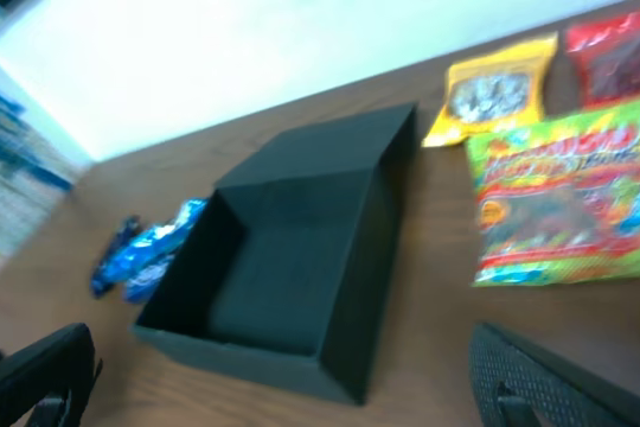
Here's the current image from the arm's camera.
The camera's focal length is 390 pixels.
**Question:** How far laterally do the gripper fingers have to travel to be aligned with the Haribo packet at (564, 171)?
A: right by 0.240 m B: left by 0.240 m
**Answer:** A

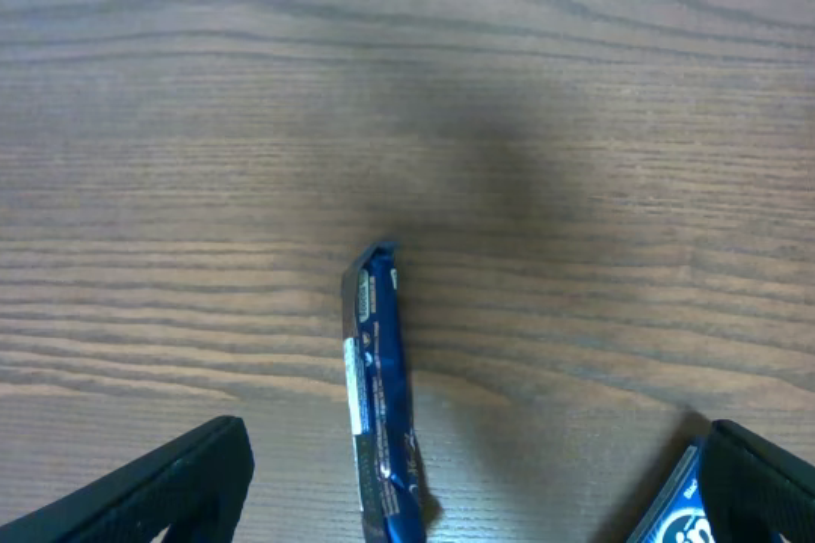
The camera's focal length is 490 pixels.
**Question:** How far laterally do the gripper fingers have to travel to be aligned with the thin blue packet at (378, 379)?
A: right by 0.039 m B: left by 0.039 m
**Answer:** B

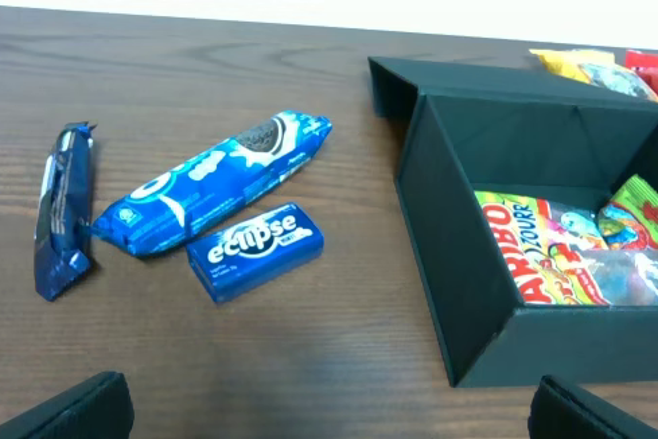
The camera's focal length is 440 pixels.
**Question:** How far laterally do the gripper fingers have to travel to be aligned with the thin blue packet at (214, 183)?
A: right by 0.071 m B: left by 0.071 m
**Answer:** B

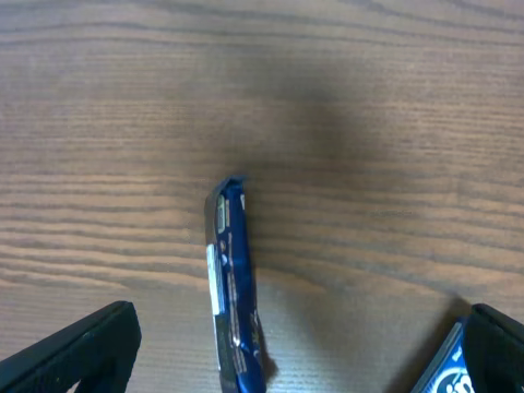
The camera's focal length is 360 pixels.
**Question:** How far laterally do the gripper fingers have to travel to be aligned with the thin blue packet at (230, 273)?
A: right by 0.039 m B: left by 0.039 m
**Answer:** B

